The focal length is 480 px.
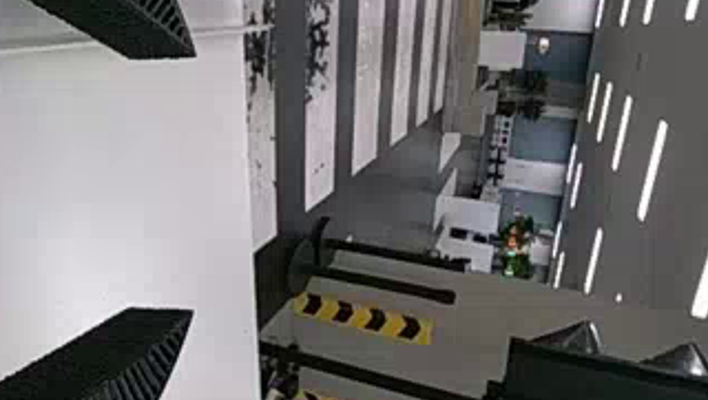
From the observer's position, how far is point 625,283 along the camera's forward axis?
6.181m

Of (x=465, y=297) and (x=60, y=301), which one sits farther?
(x=465, y=297)

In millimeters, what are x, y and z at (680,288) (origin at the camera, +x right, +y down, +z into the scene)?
(2992, 812, 4322)

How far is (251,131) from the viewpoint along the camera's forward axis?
2064 millimetres

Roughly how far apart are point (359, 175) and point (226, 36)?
117.35 inches

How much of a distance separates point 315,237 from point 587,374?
1.714 m

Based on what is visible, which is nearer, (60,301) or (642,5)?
(60,301)

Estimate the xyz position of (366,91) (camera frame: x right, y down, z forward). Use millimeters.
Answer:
(88, -770, 3376)

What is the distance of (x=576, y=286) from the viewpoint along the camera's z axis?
9.720 metres

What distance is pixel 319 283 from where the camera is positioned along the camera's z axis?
114.37 inches

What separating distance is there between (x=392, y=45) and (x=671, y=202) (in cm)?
344.6

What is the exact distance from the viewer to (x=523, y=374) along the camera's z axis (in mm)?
1666

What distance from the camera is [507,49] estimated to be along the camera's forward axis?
8237 mm

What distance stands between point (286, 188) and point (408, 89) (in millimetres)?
2409

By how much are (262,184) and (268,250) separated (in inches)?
14.40

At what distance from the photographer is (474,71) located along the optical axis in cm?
728.9

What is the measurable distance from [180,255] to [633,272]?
21.439 ft

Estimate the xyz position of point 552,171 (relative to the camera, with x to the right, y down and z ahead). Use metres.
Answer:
(6.082, -0.891, 14.543)

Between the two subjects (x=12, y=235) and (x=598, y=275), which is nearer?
(x=12, y=235)

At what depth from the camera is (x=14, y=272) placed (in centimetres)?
38.0

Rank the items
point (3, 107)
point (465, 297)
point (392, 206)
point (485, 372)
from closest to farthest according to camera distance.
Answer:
1. point (3, 107)
2. point (485, 372)
3. point (465, 297)
4. point (392, 206)

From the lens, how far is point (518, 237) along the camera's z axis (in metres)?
10.823

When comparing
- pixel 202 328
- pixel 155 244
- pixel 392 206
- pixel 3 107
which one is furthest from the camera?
pixel 392 206
